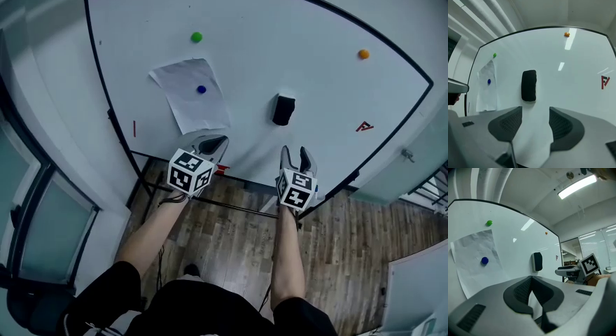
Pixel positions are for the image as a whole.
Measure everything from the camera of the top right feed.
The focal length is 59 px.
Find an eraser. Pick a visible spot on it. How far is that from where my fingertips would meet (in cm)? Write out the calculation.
Where the fingertips would meet: pixel (531, 104), depth ≈ 10.7 cm
Eraser: pixel (528, 85), depth ≈ 20.2 cm
Forward = object depth - fingertip depth = 20.2 - 10.7 = 9.5 cm
Right of the fingertips ≈ -1.4 cm
Down from the fingertips ≈ -2.3 cm
Distance = sqrt(forward^2 + right^2 + down^2) = sqrt(9.5^2 + (-1.4)^2 + (-2.3)^2) = 9.9 cm
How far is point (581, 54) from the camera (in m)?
0.212
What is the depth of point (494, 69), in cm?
31.8
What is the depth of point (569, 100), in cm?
18.8
